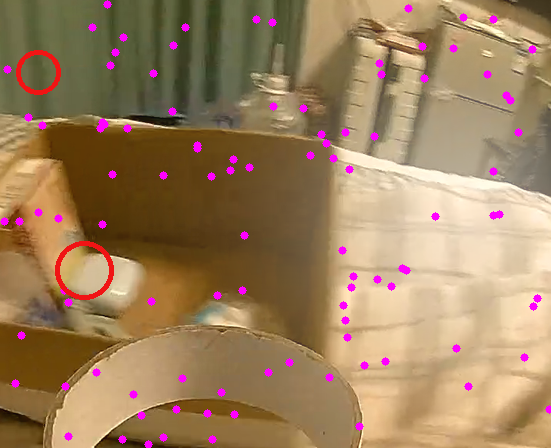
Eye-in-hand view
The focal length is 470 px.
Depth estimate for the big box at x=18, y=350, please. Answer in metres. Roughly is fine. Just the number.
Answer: 0.18
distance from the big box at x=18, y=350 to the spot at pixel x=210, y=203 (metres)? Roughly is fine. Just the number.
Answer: 0.19
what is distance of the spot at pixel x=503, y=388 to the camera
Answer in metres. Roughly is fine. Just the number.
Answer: 0.23
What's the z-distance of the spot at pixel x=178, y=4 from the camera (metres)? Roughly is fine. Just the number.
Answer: 2.14
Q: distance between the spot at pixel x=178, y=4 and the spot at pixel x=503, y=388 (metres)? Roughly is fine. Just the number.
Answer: 2.32
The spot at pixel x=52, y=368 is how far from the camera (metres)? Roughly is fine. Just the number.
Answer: 0.19
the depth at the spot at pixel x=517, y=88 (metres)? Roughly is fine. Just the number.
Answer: 1.80
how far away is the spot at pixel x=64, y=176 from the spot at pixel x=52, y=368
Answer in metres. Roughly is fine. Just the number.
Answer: 0.20
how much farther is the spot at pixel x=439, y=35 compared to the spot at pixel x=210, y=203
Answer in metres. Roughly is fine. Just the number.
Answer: 1.42
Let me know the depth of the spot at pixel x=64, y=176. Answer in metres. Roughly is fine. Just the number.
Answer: 0.34
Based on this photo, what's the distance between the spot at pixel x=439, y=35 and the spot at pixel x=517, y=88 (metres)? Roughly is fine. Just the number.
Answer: 0.40
